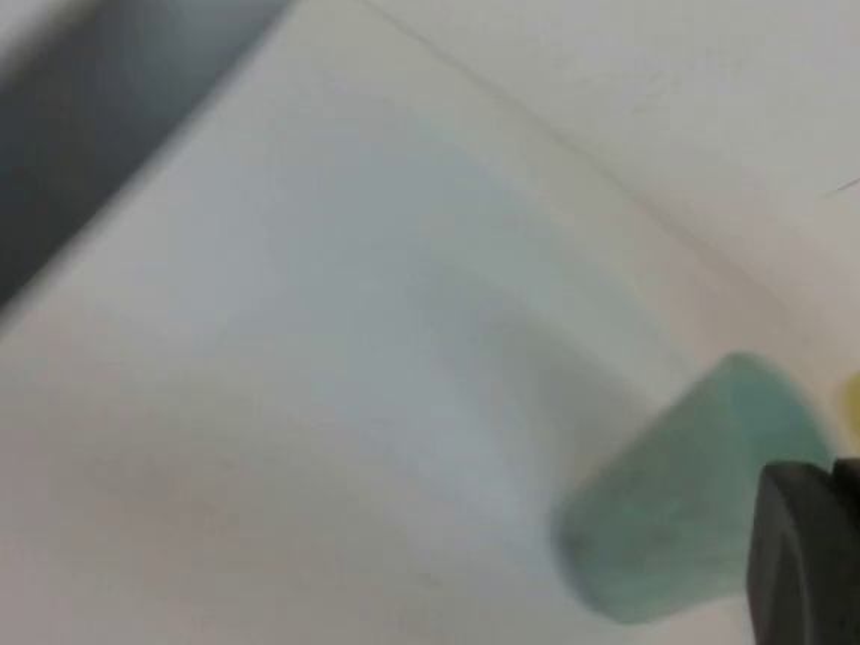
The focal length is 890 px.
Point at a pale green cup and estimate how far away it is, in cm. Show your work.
Pixel: (673, 512)
Edges: (589, 603), (807, 405)
Size in pixels = √((807 − 589)² + (603 − 405)²) = 294 px
Actual size ≈ 10.9 cm
Distance = focal length × actual size / size in pixels = 890 × 10.9 / 294 = 33.0 cm
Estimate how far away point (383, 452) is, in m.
0.312
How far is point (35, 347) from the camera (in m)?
0.267
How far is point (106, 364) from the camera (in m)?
0.275
